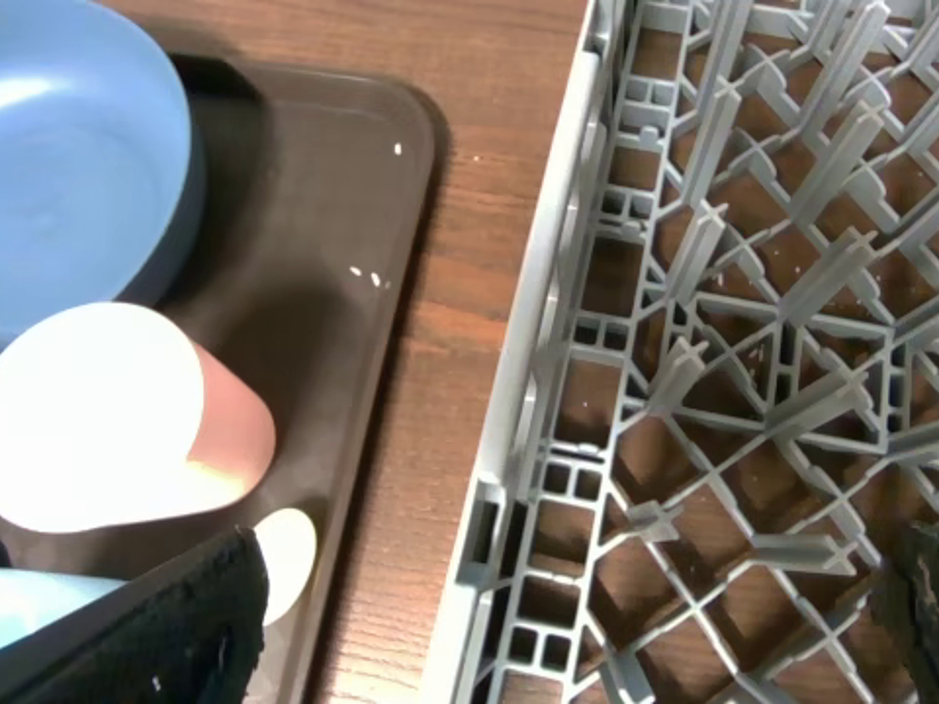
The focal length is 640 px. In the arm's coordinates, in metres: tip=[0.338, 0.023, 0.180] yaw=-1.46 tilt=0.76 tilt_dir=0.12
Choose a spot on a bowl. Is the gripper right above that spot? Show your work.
Bowl: at (73, 155)
Spot straight below the gripper: (570, 574)
Error right in the image ≈ -0.263 m
Error up in the image ≈ 0.205 m
Image right, in the arm's axes = (cos(yaw), sin(yaw)) = (cos(-1.46), sin(-1.46)) = (0.111, -0.994)
Image up, in the arm's axes = (-sin(yaw), cos(yaw)) = (0.994, 0.111)
Move = error right × image right + error up × image up = -0.263 × (0.111, -0.994) + 0.205 × (0.994, 0.111) = (0.175, 0.284) m
Goal = tip + move = (0.338, 0.023) + (0.175, 0.284) = (0.513, 0.307) m
Length of the move = √(0.175² + 0.284²) = 0.334 m
Lined up (within 0.02 m)? 0.334 ≥ 0.02, so no
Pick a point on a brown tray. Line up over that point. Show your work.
Brown tray: at (278, 300)
Spot straight below the gripper: (570, 574)
Error right in the image ≈ -0.144 m
Error up in the image ≈ 0.126 m
Image right, in the arm's axes = (cos(yaw), sin(yaw)) = (cos(-1.46), sin(-1.46)) = (0.111, -0.994)
Image up, in the arm's axes = (-sin(yaw), cos(yaw)) = (0.994, 0.111)
Move = error right × image right + error up × image up = -0.144 × (0.111, -0.994) + 0.126 × (0.994, 0.111) = (0.109, 0.157) m
Goal = tip + move = (0.338, 0.023) + (0.109, 0.157) = (0.447, 0.180) m
Length of the move = √(0.109² + 0.157²) = 0.191 m
Already lined up (within 0.02 m)? 0.191 ≥ 0.02, so no
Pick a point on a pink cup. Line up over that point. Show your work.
Pink cup: at (122, 433)
Spot straight below the gripper: (570, 574)
Error right in the image ≈ -0.145 m
Error up in the image ≈ 0.042 m
Image right, in the arm's axes = (cos(yaw), sin(yaw)) = (cos(-1.46), sin(-1.46)) = (0.111, -0.994)
Image up, in the arm's axes = (-sin(yaw), cos(yaw)) = (0.994, 0.111)
Move = error right × image right + error up × image up = -0.145 × (0.111, -0.994) + 0.042 × (0.994, 0.111) = (0.026, 0.149) m
Goal = tip + move = (0.338, 0.023) + (0.026, 0.149) = (0.364, 0.172) m
Length of the move = √(0.026² + 0.149²) = 0.151 m
Already lined up (within 0.02 m)? 0.151 ≥ 0.02, so no
